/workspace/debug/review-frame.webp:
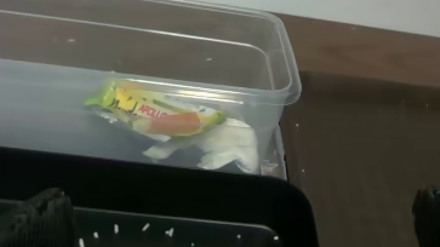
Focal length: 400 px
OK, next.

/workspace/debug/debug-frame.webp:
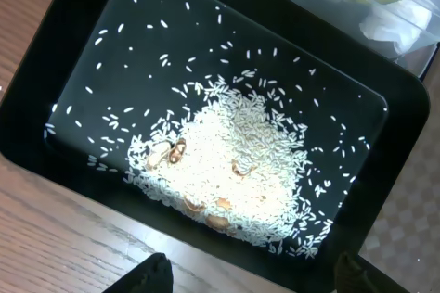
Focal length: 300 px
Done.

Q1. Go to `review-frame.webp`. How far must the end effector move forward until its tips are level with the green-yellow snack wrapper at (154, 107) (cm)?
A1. 14.8 centimetres

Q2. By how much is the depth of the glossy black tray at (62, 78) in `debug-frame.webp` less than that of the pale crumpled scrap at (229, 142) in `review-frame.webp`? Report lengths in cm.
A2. 5.4 centimetres

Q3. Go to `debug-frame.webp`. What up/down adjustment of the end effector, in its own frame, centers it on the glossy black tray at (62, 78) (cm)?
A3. Up by 2.9 centimetres

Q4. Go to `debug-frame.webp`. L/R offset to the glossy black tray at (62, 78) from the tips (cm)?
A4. Left by 14.5 centimetres

